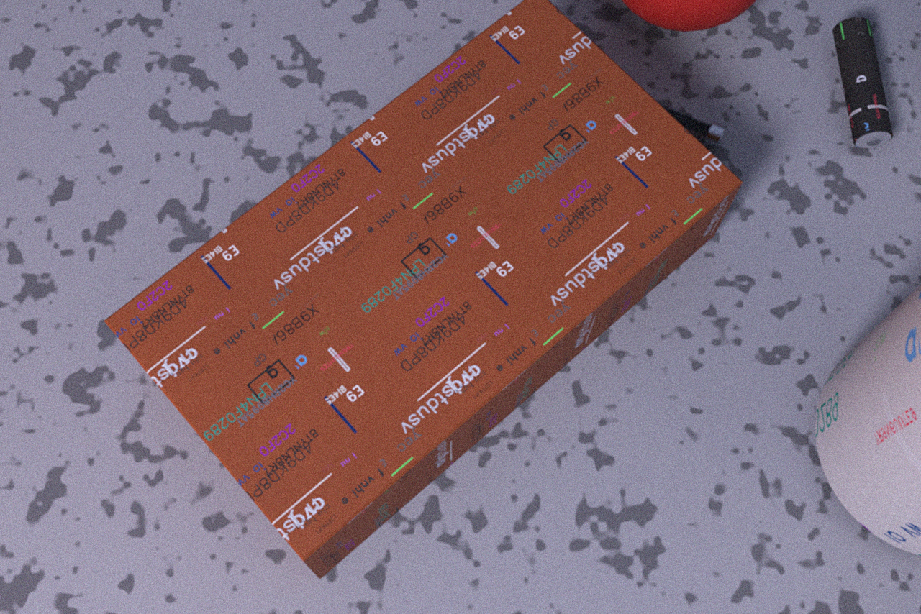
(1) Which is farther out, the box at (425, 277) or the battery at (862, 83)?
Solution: The battery
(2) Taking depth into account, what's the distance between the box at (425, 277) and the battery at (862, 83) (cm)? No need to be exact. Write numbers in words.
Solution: Nineteen centimetres
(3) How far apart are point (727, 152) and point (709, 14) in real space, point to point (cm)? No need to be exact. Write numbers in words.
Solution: Five centimetres
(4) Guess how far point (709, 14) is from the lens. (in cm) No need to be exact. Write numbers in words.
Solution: Forty-three centimetres
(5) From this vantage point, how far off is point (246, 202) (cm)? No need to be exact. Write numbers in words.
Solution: Forty-three centimetres
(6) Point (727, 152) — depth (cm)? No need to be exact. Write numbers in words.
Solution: Forty-four centimetres
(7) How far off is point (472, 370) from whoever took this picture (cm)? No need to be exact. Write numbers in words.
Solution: Thirty-six centimetres
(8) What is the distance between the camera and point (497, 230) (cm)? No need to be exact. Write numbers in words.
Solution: Thirty-eight centimetres
